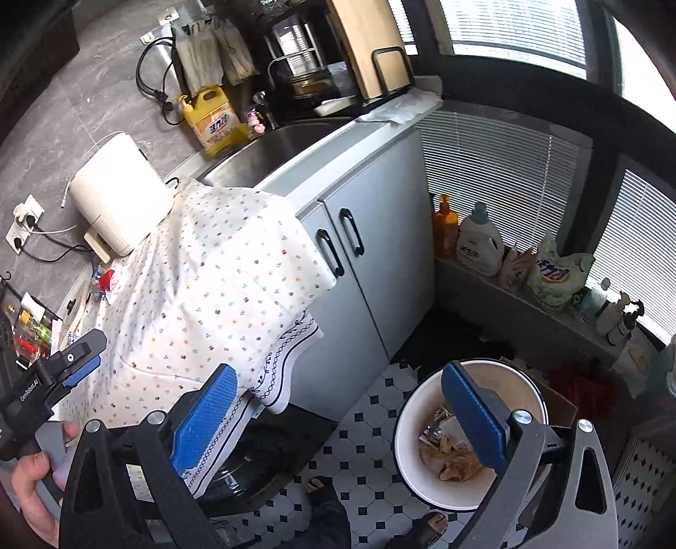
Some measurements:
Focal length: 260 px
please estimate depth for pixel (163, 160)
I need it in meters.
0.605
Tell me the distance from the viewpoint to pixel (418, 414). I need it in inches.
15.2
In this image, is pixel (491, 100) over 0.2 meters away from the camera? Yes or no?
yes
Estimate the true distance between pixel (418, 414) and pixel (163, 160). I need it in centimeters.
94.5
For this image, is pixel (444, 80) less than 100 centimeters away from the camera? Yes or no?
yes
